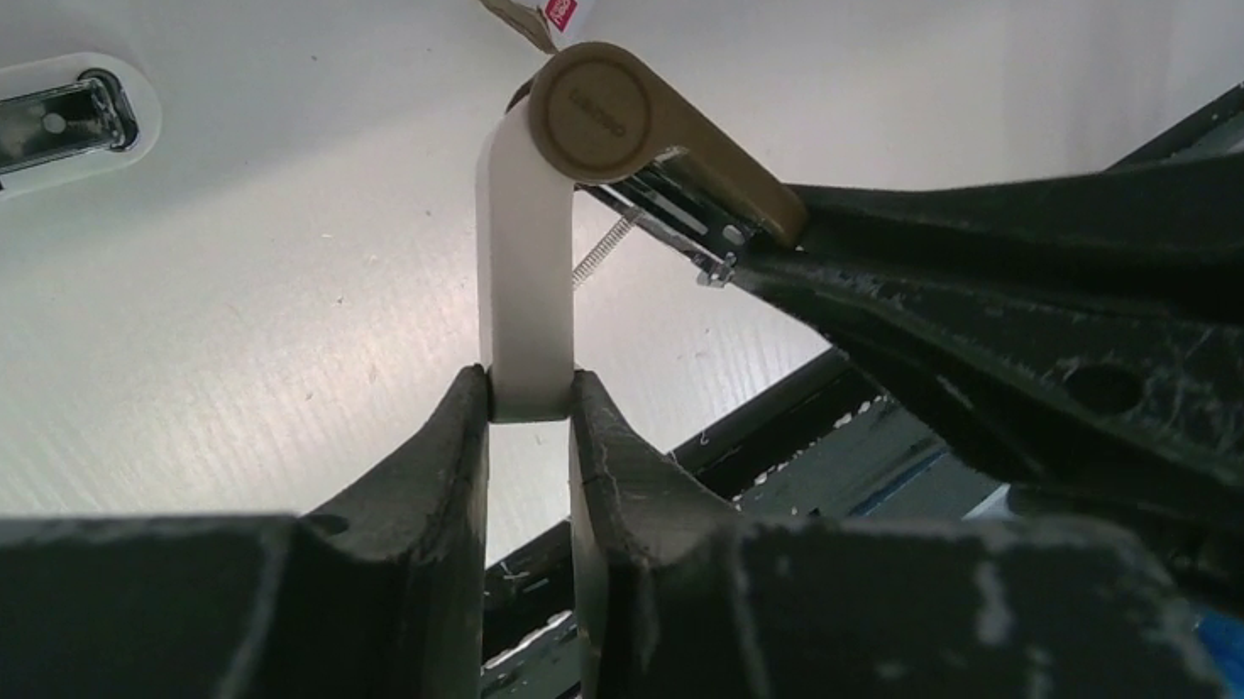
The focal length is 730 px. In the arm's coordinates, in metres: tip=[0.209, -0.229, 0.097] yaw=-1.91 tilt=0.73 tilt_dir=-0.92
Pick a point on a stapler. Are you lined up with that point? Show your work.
Stapler: at (525, 268)
Where the gripper would land, going straight down: (402, 280)
Error right in the image ≈ -0.004 m
Error up in the image ≈ 0.026 m
Image right, in the arm's axes = (cos(yaw), sin(yaw)) = (cos(-1.91), sin(-1.91)) = (-0.333, -0.943)
Image up, in the arm's axes = (-sin(yaw), cos(yaw)) = (0.943, -0.333)
Move = error right × image right + error up × image up = -0.004 × (-0.333, -0.943) + 0.026 × (0.943, -0.333) = (0.026, -0.005) m
Target = tip + move = (0.209, -0.229) + (0.026, -0.005) = (0.235, -0.234) m
Distance to move = √(0.026² + (-0.005)²) = 0.026 m
Lined up (within 0.02 m)? 0.026 ≥ 0.02, so no
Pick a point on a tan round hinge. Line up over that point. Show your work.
Tan round hinge: at (605, 115)
Where the gripper would land, going straight down: (402, 280)
Error right in the image ≈ 0.012 m
Error up in the image ≈ 0.053 m
Image right, in the arm's axes = (cos(yaw), sin(yaw)) = (cos(-1.91), sin(-1.91)) = (-0.333, -0.943)
Image up, in the arm's axes = (-sin(yaw), cos(yaw)) = (0.943, -0.333)
Move = error right × image right + error up × image up = 0.012 × (-0.333, -0.943) + 0.053 × (0.943, -0.333) = (0.046, -0.029) m
Target = tip + move = (0.209, -0.229) + (0.046, -0.029) = (0.255, -0.258) m
Distance to move = √(0.046² + (-0.029)²) = 0.054 m
Lined up to begin with (within 0.02 m)? 0.054 ≥ 0.02, so no
